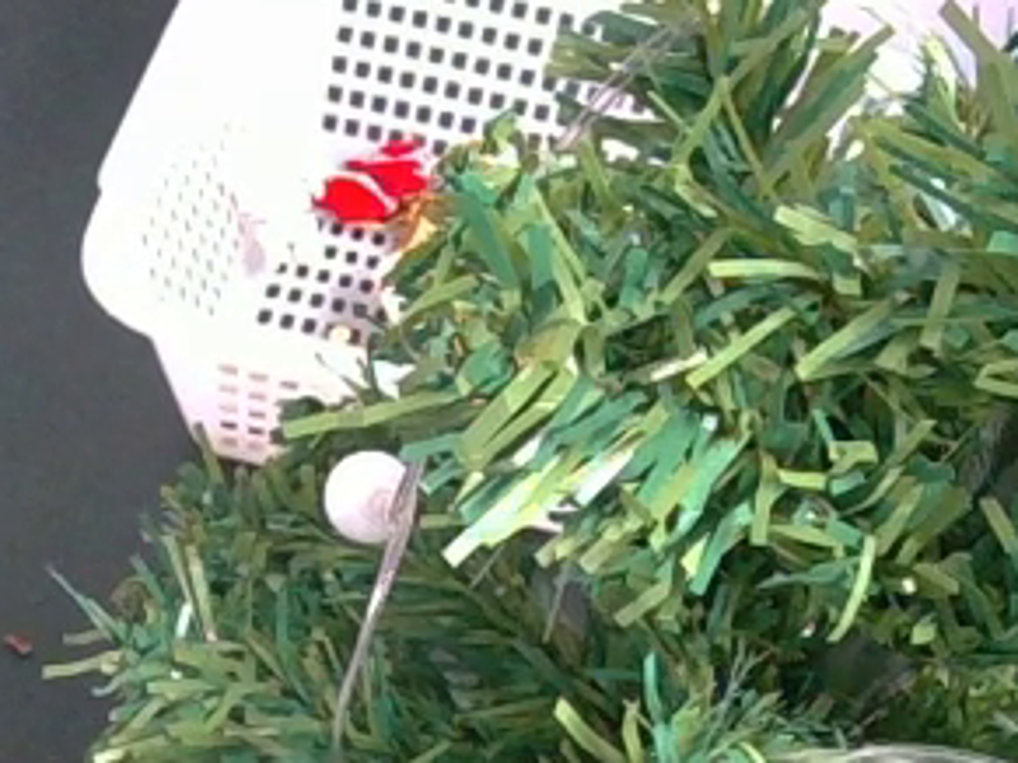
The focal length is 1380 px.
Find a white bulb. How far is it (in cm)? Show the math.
Location: (369, 477)
Edge pixels: (354, 539), (370, 453)
Size in pixels = sqrt((370 - 354)^2 + (539 - 453)^2) = 87 px
Actual size: about 1.5 cm
Depth = focal length * actual size / size in pixels = 1380 * 1.5 / 87 = 23.8 cm
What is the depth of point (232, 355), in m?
0.43
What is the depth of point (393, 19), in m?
0.60
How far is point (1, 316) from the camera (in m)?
0.56
